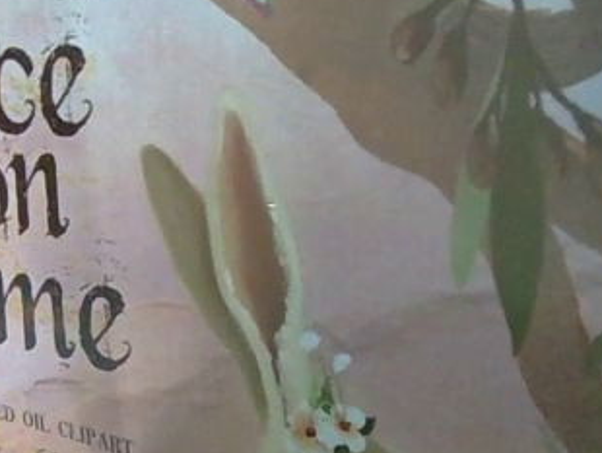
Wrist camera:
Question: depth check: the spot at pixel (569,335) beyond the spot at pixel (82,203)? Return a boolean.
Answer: false

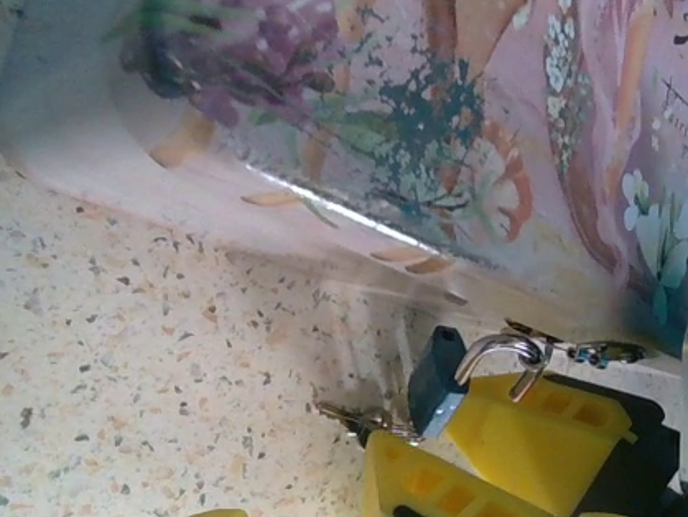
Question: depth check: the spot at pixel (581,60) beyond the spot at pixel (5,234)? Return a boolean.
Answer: false

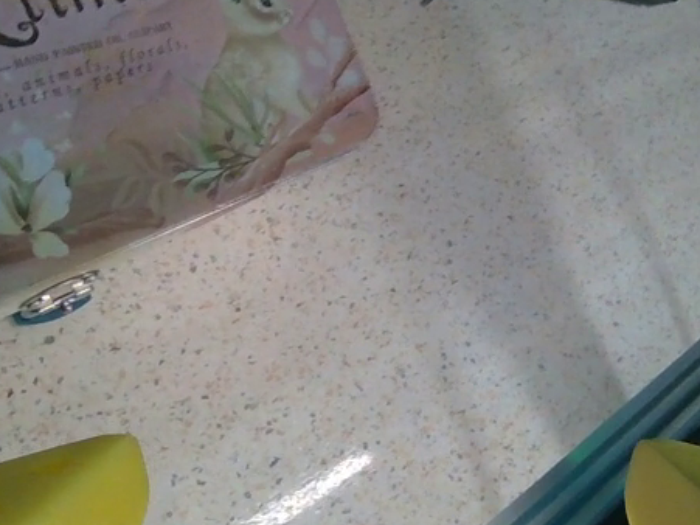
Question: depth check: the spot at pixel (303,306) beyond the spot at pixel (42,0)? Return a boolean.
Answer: true

